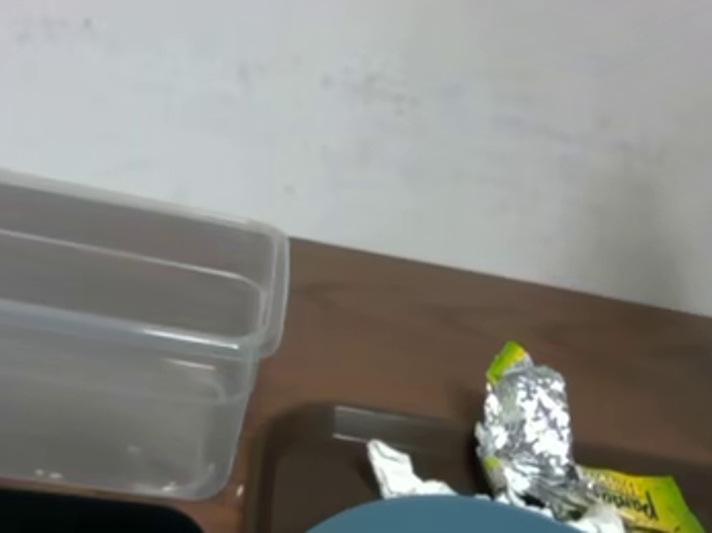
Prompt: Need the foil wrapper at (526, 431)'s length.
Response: In real life, the foil wrapper at (526, 431) is about 0.090m long.

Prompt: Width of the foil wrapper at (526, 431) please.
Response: Width-wise, the foil wrapper at (526, 431) comes in at 0.053m.

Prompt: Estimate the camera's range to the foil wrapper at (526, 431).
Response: The foil wrapper at (526, 431) has a depth from the camera of 0.367m.

